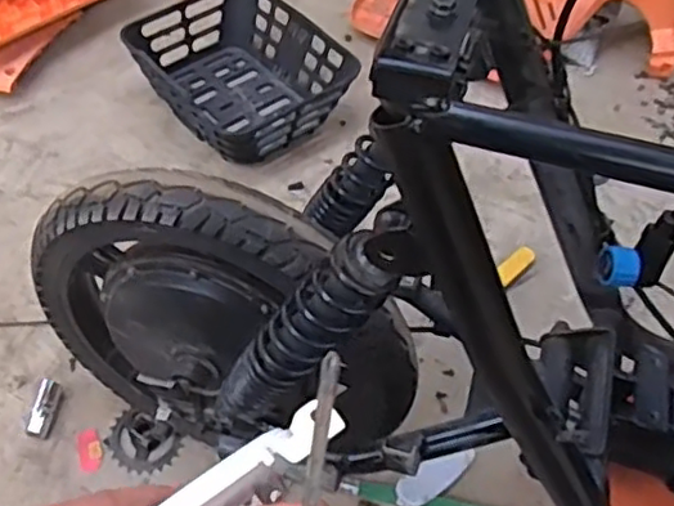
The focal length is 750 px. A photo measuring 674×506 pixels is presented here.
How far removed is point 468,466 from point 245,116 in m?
0.643

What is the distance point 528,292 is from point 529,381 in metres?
0.620

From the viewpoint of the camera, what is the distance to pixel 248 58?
1.286 meters

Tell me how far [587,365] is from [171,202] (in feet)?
1.207

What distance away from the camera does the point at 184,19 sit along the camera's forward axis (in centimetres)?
122.4

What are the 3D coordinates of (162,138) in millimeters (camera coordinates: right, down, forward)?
(-288, -187, 1190)

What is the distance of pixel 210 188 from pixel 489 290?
10.05 inches

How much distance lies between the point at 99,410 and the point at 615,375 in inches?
22.54

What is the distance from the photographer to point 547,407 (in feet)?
1.547

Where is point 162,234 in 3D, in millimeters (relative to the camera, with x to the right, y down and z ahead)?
(-143, -15, 595)

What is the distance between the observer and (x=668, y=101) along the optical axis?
4.426 feet

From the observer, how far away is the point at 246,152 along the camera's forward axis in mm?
1104

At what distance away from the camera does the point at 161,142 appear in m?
1.179

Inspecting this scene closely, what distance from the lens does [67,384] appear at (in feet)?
2.974

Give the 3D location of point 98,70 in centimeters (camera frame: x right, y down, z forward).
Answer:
(-42.5, -32.5, 127.3)

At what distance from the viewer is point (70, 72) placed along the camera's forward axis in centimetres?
125.4

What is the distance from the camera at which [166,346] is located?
0.706m
